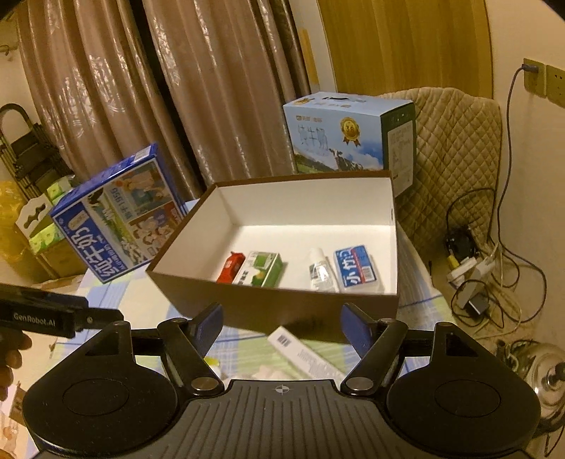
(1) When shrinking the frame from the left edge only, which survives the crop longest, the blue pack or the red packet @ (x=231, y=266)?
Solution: The blue pack
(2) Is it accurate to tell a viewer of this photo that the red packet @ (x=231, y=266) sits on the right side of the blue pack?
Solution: No
